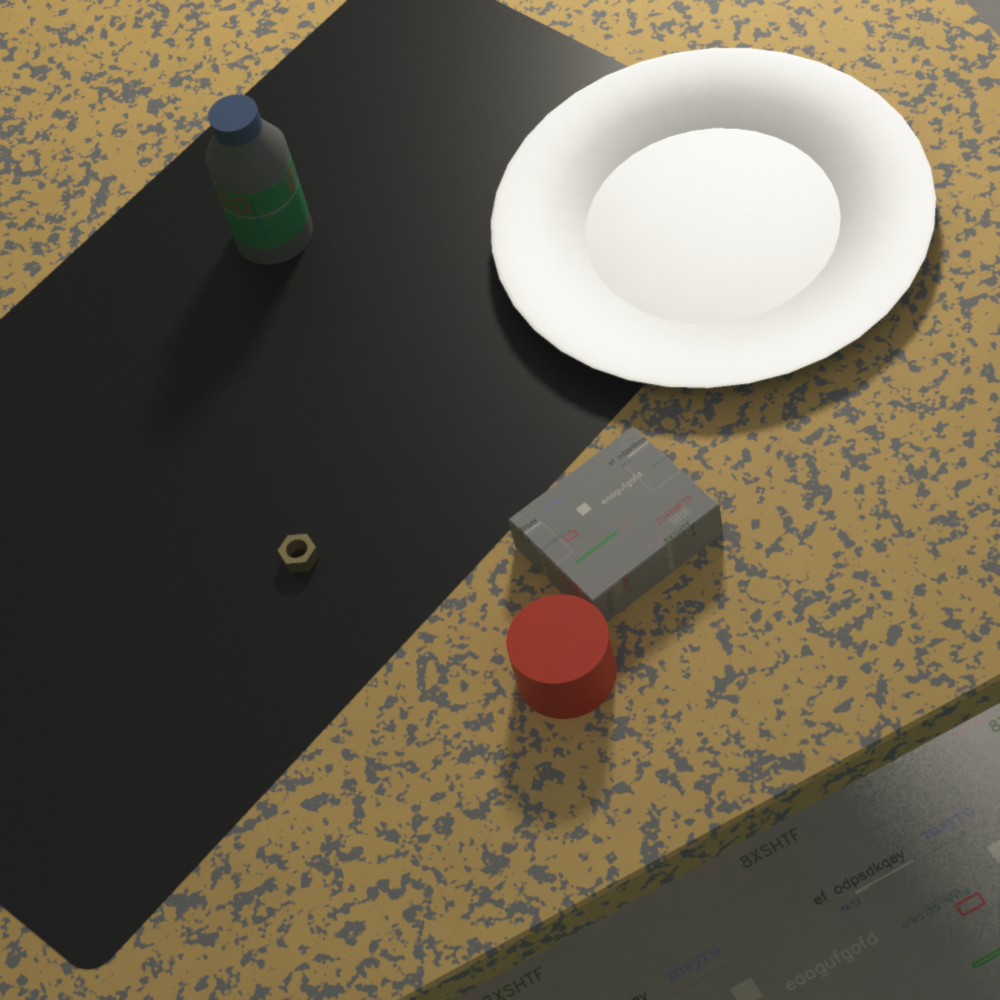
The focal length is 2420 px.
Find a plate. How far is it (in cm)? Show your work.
Position in the image: (713, 217)
Edge pixels: (492, 242), (934, 193)
Span in pixels = sqrt((934 - 492)**2 + (242 - 193)**2) = 445 px
True span ~ 26.8 cm
Depth = focal length * true span / span in pixels = 2420 * 26.8 / 445 = 145.7 cm
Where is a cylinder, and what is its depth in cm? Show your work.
Position in the image: (561, 656)
Edge pixels: (546, 596), (576, 716)
Span in pixels = sqrt((576 - 546)**2 + (716 - 596)**2) = 124 px
True span ~ 6.6 cm
Depth = focal length * true span / span in pixels = 2420 * 6.6 / 124 = 128.8 cm
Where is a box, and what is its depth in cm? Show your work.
Position in the image: (616, 525)
Edge pixels: (547, 578), (684, 473)
Span in pixels = sqrt((684 - 547)**2 + (578 - 473)**2) = 173 px
True span ~ 9.6 cm
Depth = focal length * true span / span in pixels = 2420 * 9.6 / 173 = 134.3 cm
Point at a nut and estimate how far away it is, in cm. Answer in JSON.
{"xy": [295, 545], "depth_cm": 138.7}
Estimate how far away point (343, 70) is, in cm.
160.3
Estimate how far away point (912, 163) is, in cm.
146.4
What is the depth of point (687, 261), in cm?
146.2
